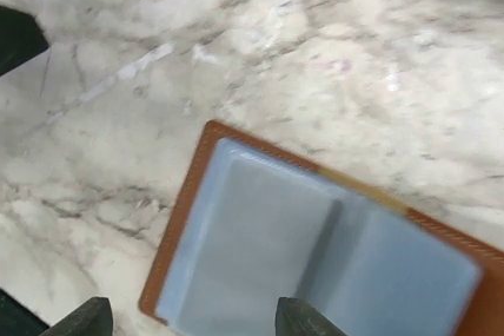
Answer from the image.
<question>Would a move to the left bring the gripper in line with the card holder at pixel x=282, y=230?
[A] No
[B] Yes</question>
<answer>A</answer>
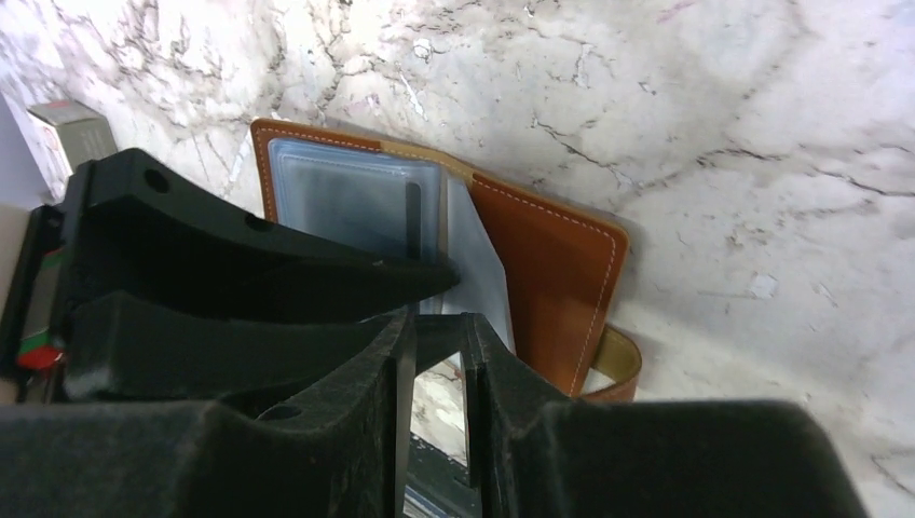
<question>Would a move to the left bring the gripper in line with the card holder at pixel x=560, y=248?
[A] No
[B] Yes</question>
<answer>A</answer>
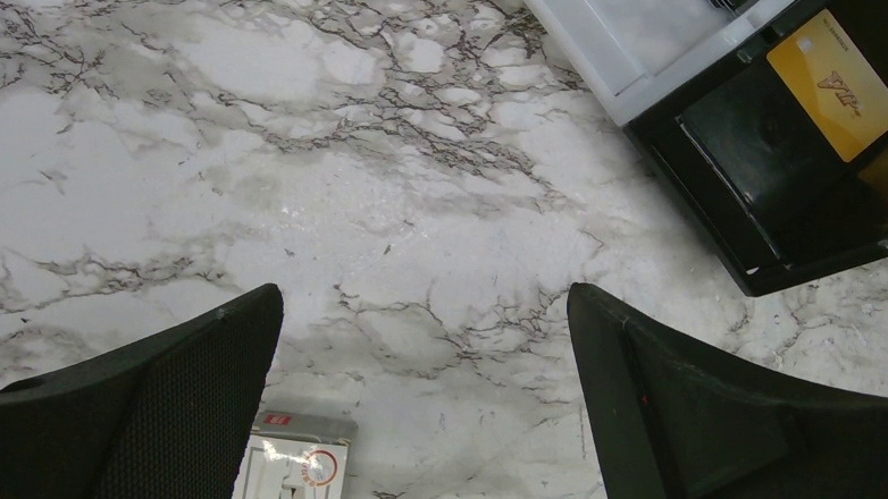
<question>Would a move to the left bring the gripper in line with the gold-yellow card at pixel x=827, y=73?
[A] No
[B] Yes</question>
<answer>A</answer>
